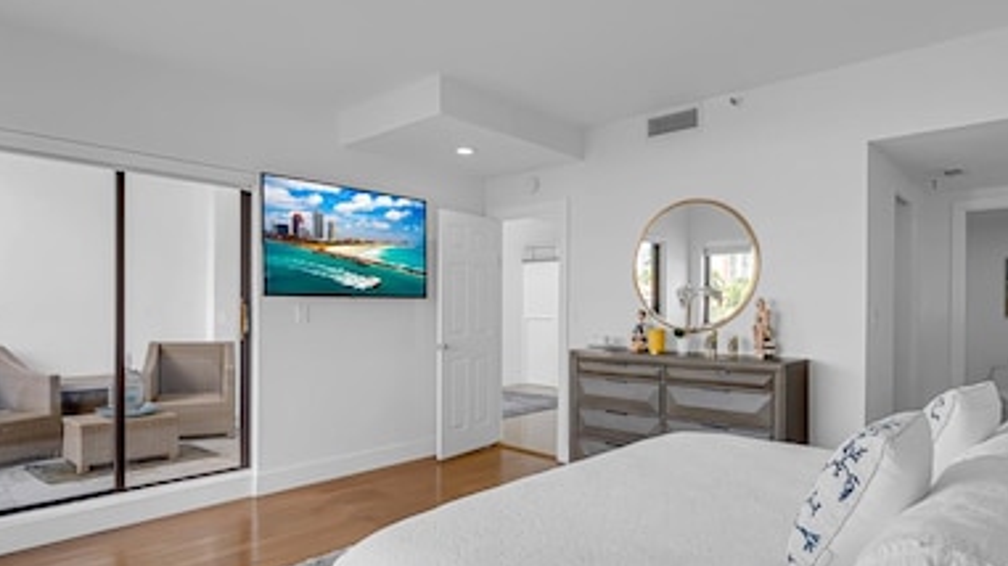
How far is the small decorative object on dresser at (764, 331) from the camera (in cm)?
402.7
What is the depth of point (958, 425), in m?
1.59
